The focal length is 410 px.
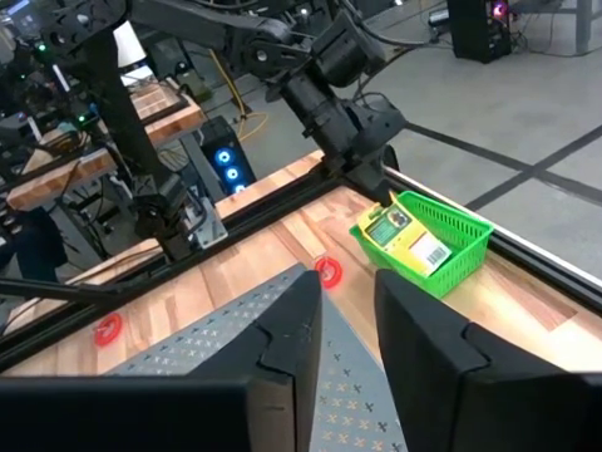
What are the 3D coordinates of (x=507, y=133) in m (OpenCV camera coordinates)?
(1.188, -0.531, 2.286)

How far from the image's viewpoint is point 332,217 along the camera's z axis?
699 mm

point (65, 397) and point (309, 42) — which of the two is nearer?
point (65, 397)

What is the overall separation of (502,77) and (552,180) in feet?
4.57

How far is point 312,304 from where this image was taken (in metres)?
0.08

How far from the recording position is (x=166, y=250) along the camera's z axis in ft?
2.31

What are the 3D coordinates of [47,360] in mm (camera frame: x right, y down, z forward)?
(-401, 213, 658)

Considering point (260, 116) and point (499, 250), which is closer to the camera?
point (499, 250)

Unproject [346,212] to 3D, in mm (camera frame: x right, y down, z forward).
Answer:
(79, -23, 699)

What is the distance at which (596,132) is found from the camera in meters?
2.01

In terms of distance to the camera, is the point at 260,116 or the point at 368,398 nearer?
the point at 368,398

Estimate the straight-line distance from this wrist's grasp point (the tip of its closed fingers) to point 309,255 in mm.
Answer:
536

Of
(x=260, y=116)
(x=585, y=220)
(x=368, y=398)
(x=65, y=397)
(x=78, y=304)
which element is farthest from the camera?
(x=260, y=116)

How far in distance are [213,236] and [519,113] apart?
2347 mm

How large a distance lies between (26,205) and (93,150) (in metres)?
0.31

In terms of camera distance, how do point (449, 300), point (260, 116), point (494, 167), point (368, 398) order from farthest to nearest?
point (260, 116)
point (494, 167)
point (449, 300)
point (368, 398)

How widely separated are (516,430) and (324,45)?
1.633ft

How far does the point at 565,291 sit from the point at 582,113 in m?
2.28

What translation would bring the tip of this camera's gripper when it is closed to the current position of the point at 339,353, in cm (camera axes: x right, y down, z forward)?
(1.5, 8.0, 20.2)

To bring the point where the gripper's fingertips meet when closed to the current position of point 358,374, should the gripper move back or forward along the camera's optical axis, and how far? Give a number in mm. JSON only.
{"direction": "forward", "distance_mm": 184}

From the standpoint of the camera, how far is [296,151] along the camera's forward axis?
3.05m

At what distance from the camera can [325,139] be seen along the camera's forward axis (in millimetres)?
514

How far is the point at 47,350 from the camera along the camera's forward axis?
0.68 meters

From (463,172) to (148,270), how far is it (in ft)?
6.02

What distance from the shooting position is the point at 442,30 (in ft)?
13.52

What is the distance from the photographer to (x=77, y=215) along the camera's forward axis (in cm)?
175.5

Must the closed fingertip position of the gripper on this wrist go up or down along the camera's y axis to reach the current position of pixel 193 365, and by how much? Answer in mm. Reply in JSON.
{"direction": "down", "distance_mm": 104}
